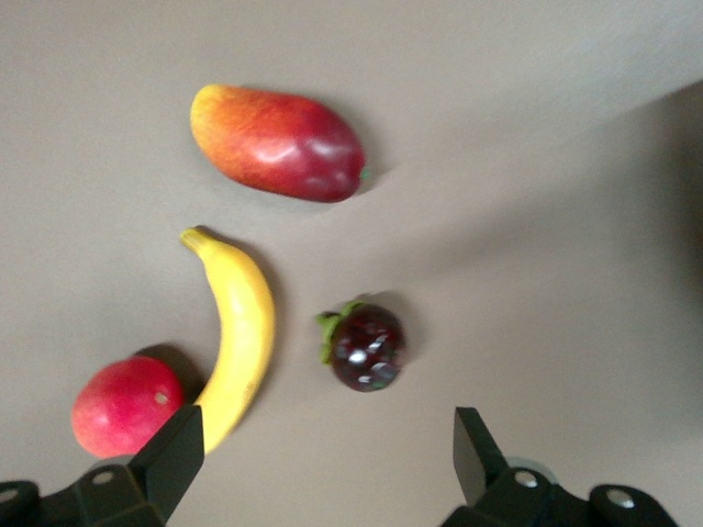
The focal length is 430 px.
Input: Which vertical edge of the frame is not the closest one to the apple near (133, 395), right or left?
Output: right
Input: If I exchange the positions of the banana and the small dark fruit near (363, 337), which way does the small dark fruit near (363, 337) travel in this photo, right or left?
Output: left
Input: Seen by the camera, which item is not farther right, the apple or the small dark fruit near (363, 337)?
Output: the apple
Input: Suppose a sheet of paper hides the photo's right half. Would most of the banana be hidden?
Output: no
